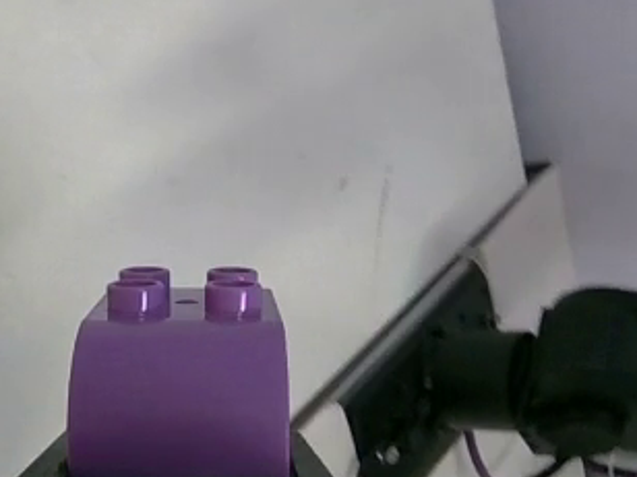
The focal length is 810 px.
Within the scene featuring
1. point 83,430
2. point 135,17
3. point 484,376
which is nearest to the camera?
point 83,430

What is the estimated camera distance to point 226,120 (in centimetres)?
38.9

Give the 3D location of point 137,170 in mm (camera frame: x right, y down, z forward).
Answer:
(-76, -28, 337)

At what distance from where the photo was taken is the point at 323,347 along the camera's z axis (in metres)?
0.439

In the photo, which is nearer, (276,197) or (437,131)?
(276,197)

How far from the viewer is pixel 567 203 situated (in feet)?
2.431

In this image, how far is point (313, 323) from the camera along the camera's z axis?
0.433 m

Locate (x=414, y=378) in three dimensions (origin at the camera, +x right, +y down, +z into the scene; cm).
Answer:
(5.7, 8.5, 49.3)

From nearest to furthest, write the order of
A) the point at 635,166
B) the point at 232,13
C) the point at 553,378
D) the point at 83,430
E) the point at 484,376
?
the point at 83,430, the point at 232,13, the point at 553,378, the point at 484,376, the point at 635,166

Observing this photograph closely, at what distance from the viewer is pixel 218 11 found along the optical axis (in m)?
0.392

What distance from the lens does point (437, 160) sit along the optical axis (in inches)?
22.47

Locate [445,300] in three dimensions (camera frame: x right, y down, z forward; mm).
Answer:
(81, 41, 536)

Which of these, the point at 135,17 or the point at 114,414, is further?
the point at 135,17

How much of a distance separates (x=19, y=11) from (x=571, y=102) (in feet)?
1.684

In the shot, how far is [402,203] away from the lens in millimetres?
525

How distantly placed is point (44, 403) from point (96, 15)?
15.5 cm

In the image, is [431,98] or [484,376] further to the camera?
[431,98]

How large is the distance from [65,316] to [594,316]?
0.910ft

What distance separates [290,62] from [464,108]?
8.30 inches

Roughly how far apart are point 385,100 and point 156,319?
0.418 m

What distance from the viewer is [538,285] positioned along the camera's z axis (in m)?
0.694

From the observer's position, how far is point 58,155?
30.3 centimetres

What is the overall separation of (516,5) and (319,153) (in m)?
0.315
